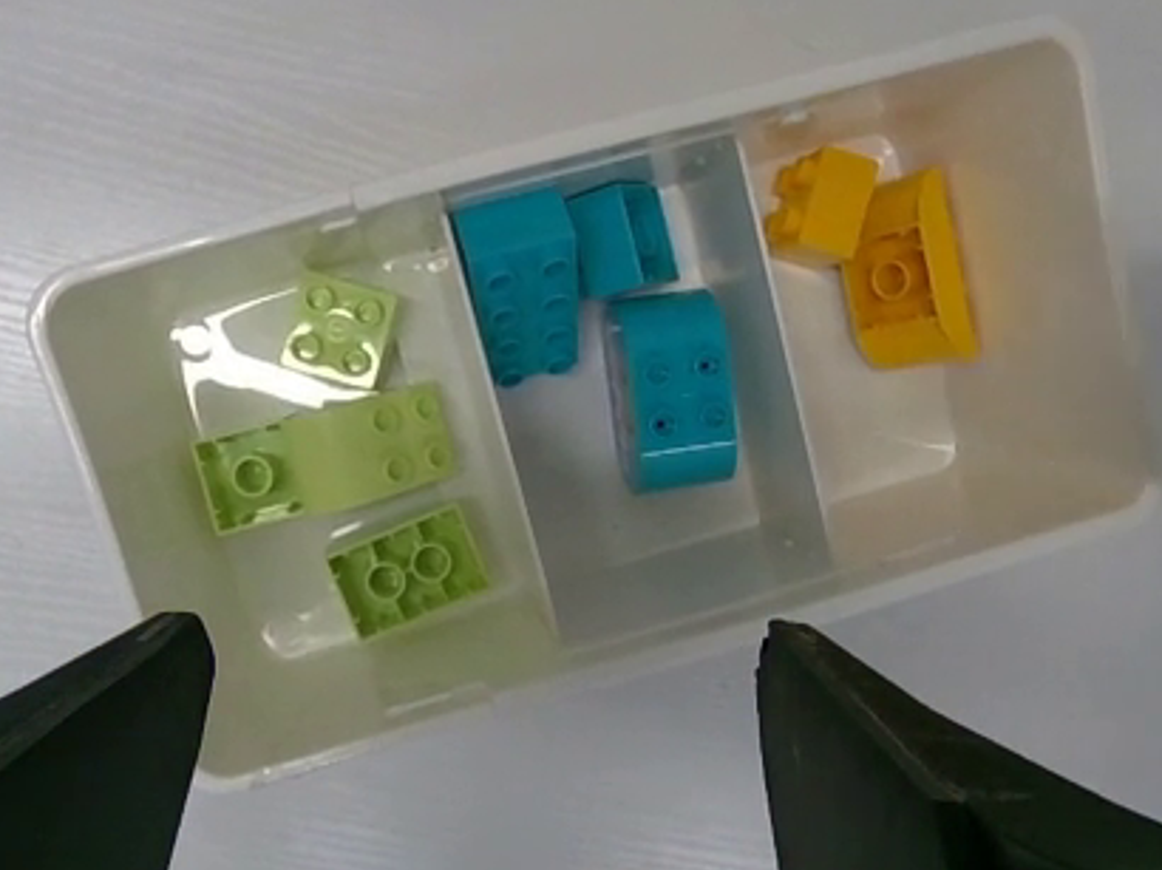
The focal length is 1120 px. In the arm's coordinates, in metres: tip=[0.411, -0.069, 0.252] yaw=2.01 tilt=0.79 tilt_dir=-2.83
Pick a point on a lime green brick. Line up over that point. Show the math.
Lime green brick: at (418, 568)
Where the gripper would land: (409, 504)
Offset right in the picture ≈ 0.003 m
Offset up in the picture ≈ -0.020 m
Picture right, in the arm's axes = (cos(yaw), sin(yaw)) = (cos(2.01), sin(2.01)) = (-0.425, 0.905)
Picture up, in the arm's axes = (-sin(yaw), cos(yaw)) = (-0.905, -0.425)
Move = offset right * picture right + offset up * picture up = 0.003 * (-0.425, 0.905) + (-0.020) * (-0.905, -0.425) = (0.017, 0.011) m
Target = tip + move = (0.411, -0.069) + (0.017, 0.011) = (0.428, -0.058) m
Length of the move = sqrt(0.017^2 + 0.011^2) = 0.02025 m
Lined up already (within 0.02 m)? 0.02025 >= 0.02, so no
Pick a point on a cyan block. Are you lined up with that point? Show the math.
Cyan block: at (670, 347)
Where the gripper would land: (409, 504)
Offset right in the picture ≈ 0.078 m
Offset up in the picture ≈ 0.052 m
Picture right, in the arm's axes = (cos(yaw), sin(yaw)) = (cos(2.01), sin(2.01)) = (-0.425, 0.905)
Picture up, in the arm's axes = (-sin(yaw), cos(yaw)) = (-0.905, -0.425)
Move = offset right * picture right + offset up * picture up = 0.078 * (-0.425, 0.905) + 0.052 * (-0.905, -0.425) = (-0.080, 0.048) m
Target = tip + move = (0.411, -0.069) + (-0.080, 0.048) = (0.331, -0.021) m
Length of the move = sqrt((-0.080)^2 + 0.048^2) = 0.093 m
Lined up (within 0.02 m)? 0.093 >= 0.02, so no
